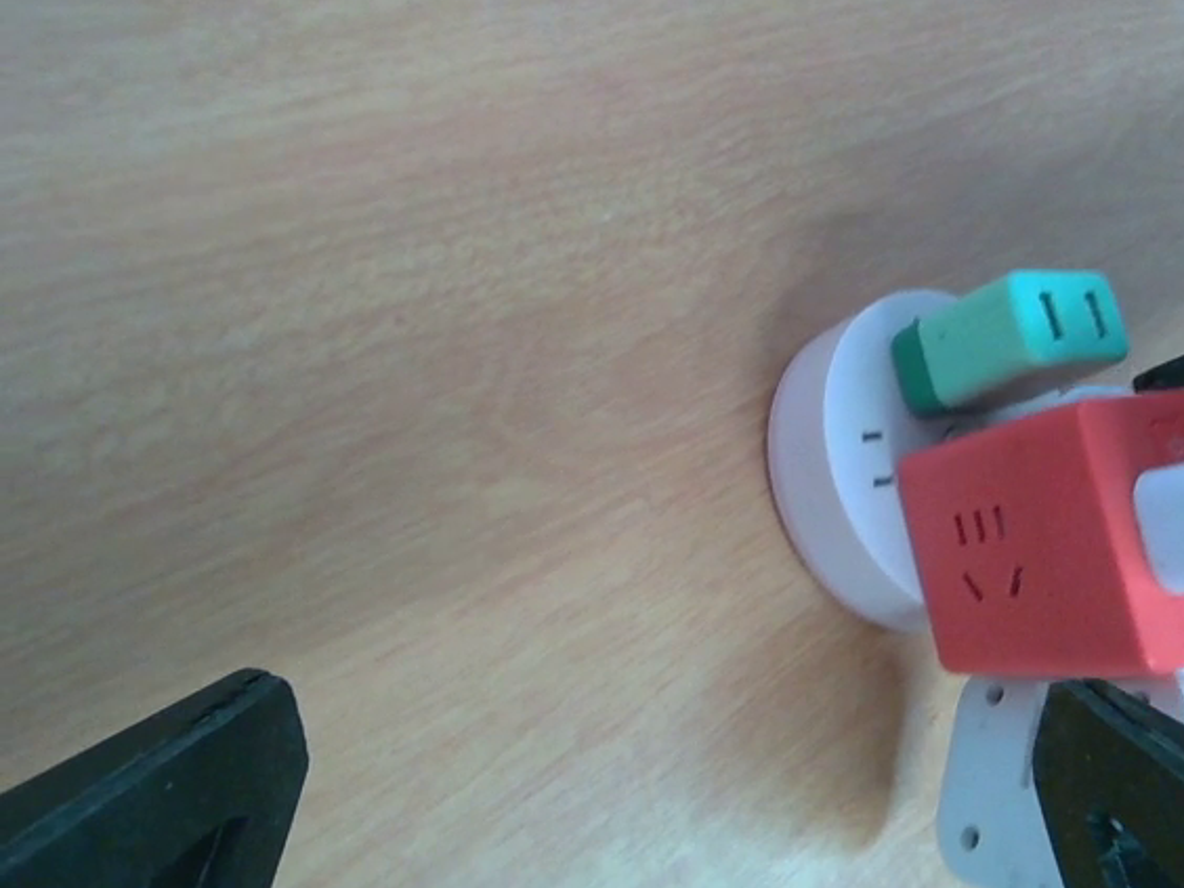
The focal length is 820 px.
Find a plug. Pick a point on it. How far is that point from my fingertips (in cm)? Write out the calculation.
Where the fingertips would meet: pixel (670, 721), depth ≈ 9.5 cm
Plug: pixel (1023, 336), depth ≈ 19.6 cm
Ahead = object depth - fingertip depth = 19.6 - 9.5 = 10.1 cm
Right of the fingertips ≈ 8.5 cm
Down from the fingertips ≈ -5.6 cm
Straight-line distance = sqrt(ahead^2 + right^2 + down^2) = sqrt(10.1^2 + 8.5^2 + (-5.6)^2) = 14.3 cm
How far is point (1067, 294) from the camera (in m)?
0.205
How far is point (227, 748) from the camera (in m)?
0.081
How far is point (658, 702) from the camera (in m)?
0.208
